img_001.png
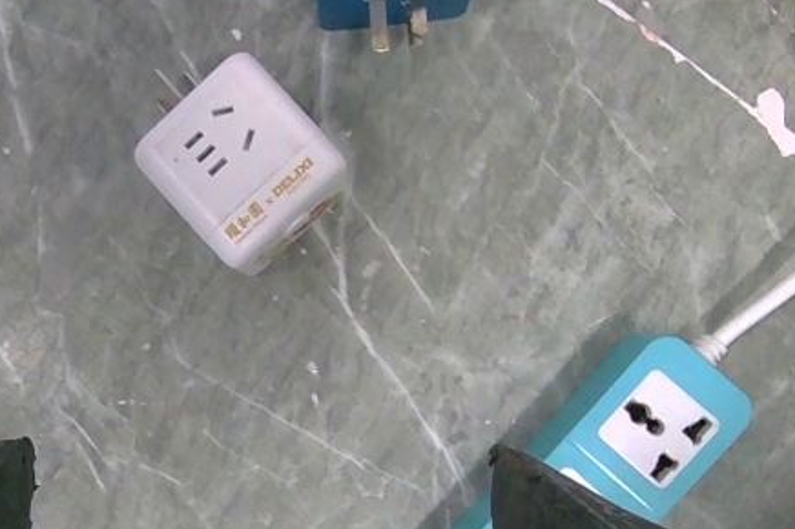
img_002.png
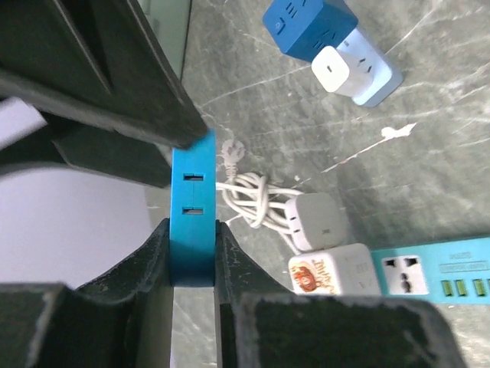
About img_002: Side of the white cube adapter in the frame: right.
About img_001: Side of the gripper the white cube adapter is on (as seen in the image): left
